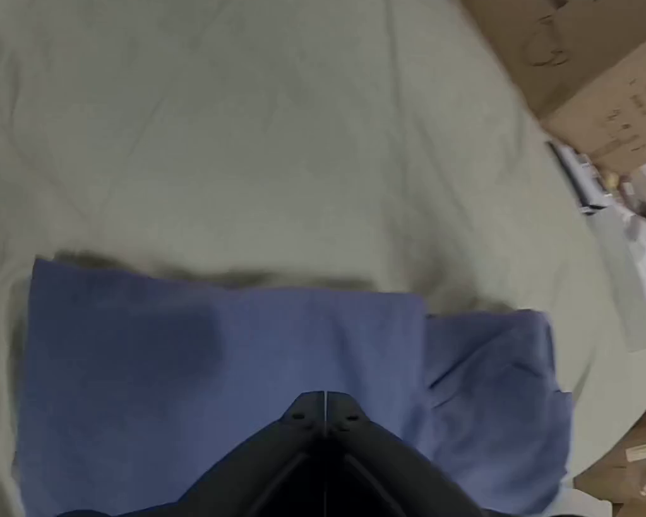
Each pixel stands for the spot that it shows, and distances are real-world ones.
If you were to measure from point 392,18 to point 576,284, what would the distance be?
1.595 feet

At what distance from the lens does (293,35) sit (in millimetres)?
332

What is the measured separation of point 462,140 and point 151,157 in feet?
1.16

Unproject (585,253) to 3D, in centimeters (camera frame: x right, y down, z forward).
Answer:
(43.5, -0.4, 49.2)

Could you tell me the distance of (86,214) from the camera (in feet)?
0.59

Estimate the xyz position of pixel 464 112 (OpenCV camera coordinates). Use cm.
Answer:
(19.4, -19.9, 44.0)

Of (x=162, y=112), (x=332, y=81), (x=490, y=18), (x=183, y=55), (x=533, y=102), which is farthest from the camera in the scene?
(x=490, y=18)

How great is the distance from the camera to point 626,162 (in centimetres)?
74.8

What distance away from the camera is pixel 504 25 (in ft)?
2.21

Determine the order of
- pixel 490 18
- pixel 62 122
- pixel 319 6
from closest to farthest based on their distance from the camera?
1. pixel 62 122
2. pixel 319 6
3. pixel 490 18

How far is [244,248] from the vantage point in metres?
0.22

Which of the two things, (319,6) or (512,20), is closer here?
(319,6)

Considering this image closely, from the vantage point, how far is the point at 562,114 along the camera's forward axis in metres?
0.58

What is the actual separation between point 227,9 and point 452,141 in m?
0.29

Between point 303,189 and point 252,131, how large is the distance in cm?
6.0

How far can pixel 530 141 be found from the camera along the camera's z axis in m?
0.54

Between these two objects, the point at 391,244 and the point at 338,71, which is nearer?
the point at 391,244

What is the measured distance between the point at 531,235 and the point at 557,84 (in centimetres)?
41.6

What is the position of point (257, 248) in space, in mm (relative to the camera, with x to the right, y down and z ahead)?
(-41, -6, 226)

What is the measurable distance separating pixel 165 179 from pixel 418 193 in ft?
0.72

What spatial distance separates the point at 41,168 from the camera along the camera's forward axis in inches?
6.82

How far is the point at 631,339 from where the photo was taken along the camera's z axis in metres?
0.48

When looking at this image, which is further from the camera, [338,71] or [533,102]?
[533,102]
